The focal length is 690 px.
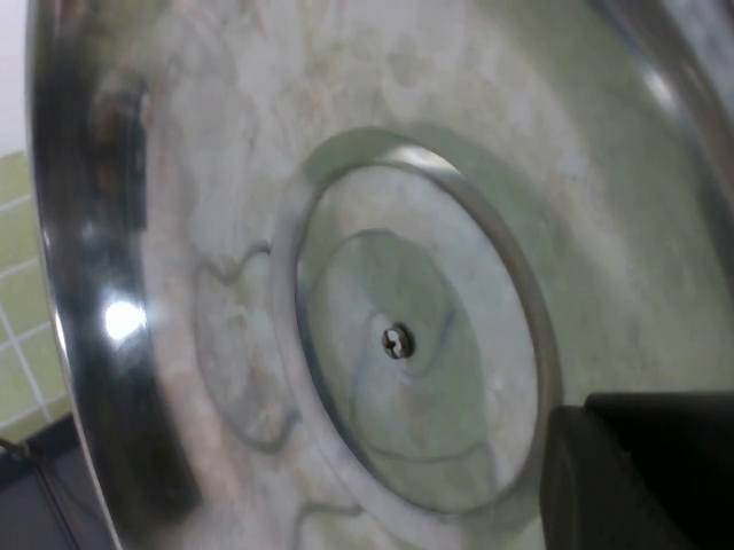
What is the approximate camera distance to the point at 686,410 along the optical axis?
0.341 feet

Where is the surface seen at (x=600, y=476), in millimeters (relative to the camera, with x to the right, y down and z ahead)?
(30, 24, 88)

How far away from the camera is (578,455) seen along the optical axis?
9.3 centimetres

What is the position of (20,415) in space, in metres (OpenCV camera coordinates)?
(-0.173, 0.067, 0.353)

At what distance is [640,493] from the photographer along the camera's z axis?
0.274 ft

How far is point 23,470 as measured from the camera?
0.328 meters

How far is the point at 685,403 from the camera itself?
0.344 feet

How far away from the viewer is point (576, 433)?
0.100 metres

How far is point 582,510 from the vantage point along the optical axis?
0.081 metres

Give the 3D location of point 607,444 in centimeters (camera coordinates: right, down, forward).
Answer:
(3.4, 2.2, 9.6)

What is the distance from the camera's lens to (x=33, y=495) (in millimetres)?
335

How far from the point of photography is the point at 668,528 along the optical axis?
7.7 centimetres
